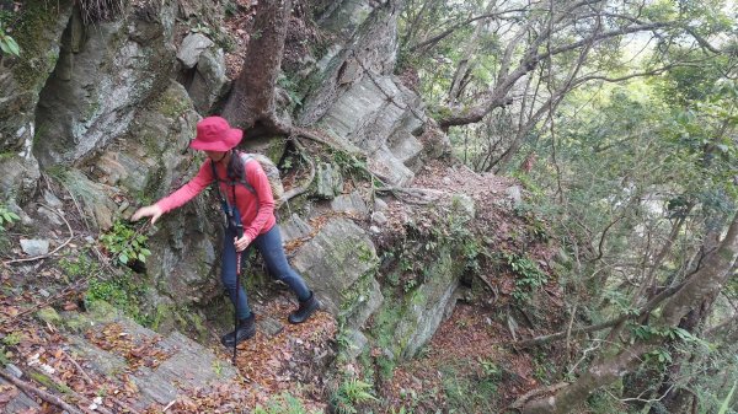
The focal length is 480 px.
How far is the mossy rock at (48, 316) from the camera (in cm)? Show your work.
Edge pixels: (36, 311), (61, 319)
Physical size ≈ 18.6 cm
Apparent size = √((61 − 36)² + (319 − 311)²) = 26 px
Depth = focal length × physical size ÷ apparent size = 480 × 18.6 ÷ 26 = 343.4 cm
